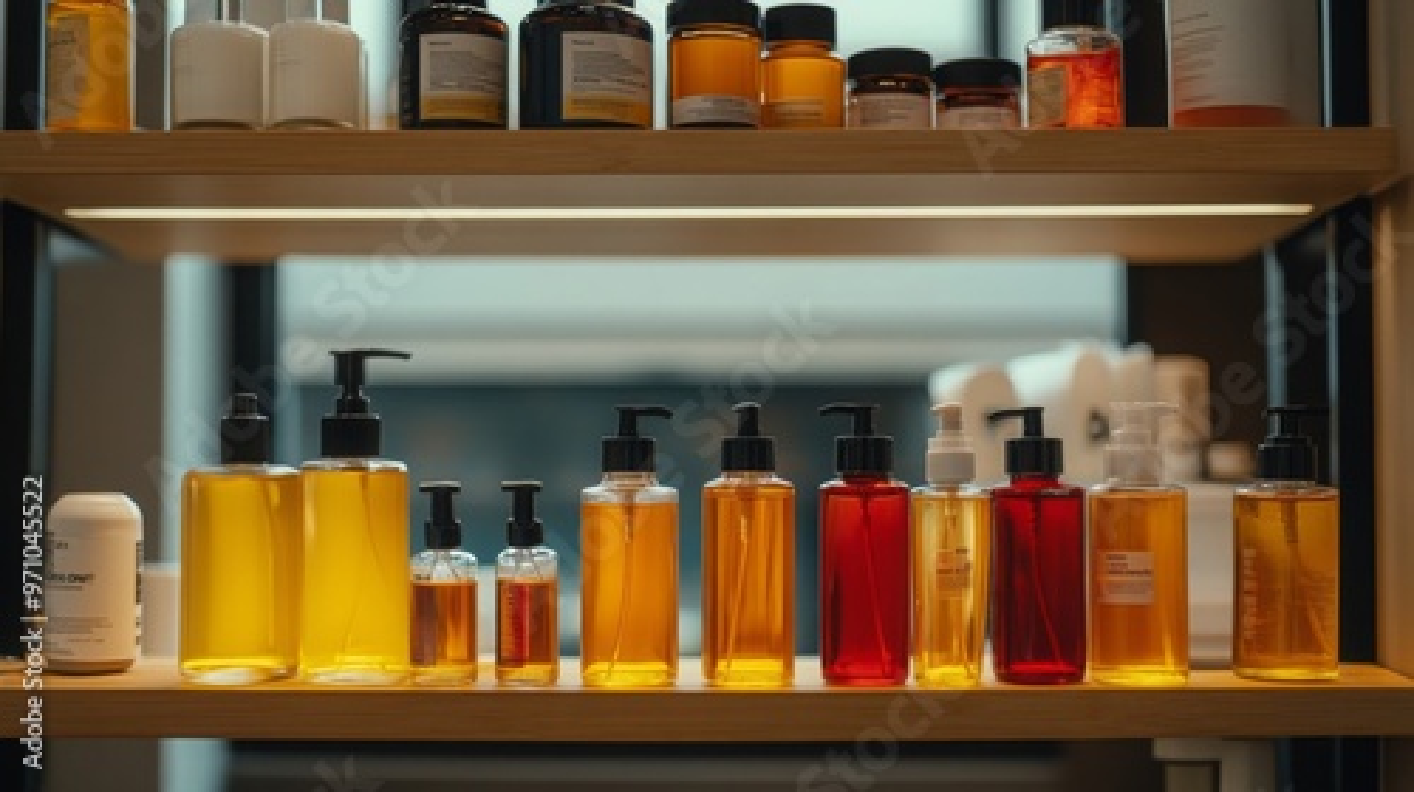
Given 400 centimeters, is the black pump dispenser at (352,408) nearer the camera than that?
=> yep
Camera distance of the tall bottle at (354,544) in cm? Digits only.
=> 151
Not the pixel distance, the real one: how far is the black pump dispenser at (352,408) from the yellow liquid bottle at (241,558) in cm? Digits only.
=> 12
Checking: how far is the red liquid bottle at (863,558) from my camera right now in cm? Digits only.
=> 150
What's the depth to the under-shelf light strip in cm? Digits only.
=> 161
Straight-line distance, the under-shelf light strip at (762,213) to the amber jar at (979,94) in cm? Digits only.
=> 17
